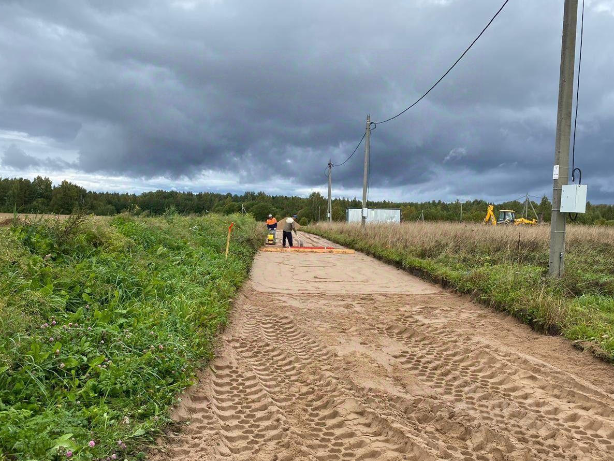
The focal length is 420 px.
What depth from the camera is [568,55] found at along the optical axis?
7.60m

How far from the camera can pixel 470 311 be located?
23.8ft

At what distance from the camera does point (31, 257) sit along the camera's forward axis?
5260 mm

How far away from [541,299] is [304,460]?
201 inches

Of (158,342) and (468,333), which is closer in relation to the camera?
(158,342)

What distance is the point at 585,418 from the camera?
3.50 meters

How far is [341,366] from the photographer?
14.9ft

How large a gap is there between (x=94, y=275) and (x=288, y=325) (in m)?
2.78

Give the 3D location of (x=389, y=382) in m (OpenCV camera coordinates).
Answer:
(0.82, 1.51, 4.16)

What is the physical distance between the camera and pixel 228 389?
4.04m

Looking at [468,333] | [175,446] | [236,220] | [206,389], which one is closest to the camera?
[175,446]

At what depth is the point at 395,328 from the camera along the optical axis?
20.0 ft

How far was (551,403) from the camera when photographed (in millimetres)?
3771

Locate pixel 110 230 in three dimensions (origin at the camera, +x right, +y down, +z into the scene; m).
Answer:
(-3.53, 0.00, 7.45)

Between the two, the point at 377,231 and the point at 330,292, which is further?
the point at 377,231

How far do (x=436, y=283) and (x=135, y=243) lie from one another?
21.9ft

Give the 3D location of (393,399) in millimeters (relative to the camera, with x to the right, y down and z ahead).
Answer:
(781, 1525, 3770)

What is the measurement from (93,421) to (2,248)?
10.8 ft

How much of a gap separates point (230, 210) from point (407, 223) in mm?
27788

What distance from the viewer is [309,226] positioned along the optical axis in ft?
141

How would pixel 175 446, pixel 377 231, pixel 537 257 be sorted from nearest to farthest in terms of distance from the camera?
pixel 175 446
pixel 537 257
pixel 377 231

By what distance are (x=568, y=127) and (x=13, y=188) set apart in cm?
1313

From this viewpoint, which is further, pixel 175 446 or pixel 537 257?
pixel 537 257
